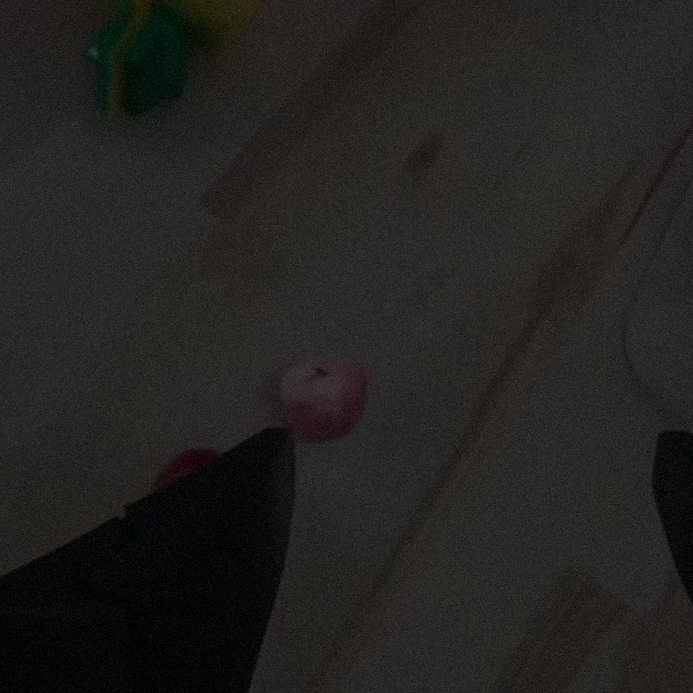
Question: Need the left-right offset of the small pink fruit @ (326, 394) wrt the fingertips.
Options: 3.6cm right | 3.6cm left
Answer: 3.6cm left

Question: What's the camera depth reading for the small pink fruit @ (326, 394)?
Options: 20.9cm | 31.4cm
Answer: 20.9cm

